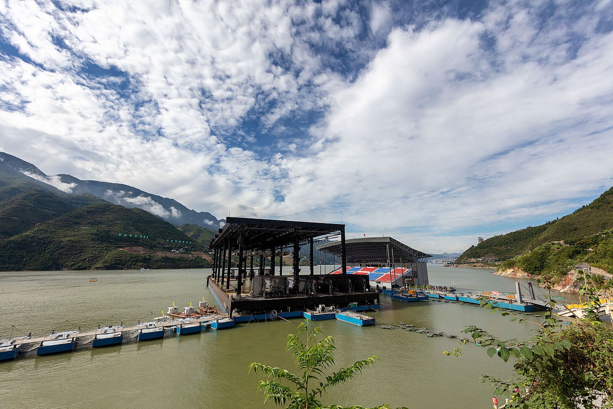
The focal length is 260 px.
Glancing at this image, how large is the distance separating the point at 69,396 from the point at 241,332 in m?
16.2

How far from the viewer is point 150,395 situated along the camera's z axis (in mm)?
16625

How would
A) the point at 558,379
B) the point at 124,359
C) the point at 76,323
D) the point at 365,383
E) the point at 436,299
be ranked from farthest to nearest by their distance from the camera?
the point at 436,299, the point at 76,323, the point at 124,359, the point at 365,383, the point at 558,379

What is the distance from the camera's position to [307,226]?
46062mm

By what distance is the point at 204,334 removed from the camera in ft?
98.5

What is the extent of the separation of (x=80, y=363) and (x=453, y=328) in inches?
1506

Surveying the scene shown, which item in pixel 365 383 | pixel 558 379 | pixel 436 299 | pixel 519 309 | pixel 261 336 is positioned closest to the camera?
pixel 558 379

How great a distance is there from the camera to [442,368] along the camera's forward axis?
20.5 m

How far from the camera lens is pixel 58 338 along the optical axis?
82.6 ft

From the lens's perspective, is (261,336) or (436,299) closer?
(261,336)

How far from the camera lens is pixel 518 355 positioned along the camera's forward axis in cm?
350

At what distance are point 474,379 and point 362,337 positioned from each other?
1172cm

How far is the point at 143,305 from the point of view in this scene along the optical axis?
154ft

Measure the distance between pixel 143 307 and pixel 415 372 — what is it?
1756 inches

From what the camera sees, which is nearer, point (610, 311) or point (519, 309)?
point (610, 311)

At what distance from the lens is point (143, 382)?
18391 millimetres

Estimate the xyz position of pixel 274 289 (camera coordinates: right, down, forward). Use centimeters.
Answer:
(-492, 1295, 4022)

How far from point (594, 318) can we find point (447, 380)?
18.0 metres

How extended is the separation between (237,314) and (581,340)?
36.7 meters

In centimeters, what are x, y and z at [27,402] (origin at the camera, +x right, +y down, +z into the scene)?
(-1726, 1221, 1622)

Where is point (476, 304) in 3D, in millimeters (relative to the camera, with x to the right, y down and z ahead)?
(30933, 18304, 47812)

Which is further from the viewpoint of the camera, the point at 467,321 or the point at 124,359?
the point at 467,321

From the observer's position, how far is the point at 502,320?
3688 centimetres
